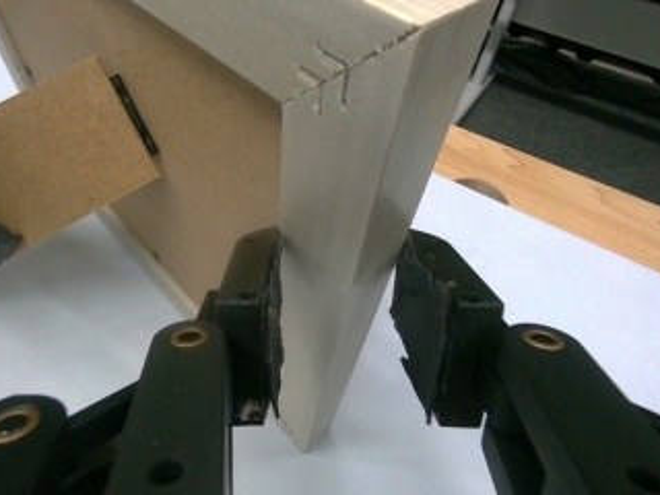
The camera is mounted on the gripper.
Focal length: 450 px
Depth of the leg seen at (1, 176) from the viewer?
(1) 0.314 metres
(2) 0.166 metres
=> (2)
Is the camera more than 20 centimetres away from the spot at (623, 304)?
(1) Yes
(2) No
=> (1)
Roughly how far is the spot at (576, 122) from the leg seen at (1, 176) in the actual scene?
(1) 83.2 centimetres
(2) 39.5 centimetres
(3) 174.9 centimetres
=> (3)
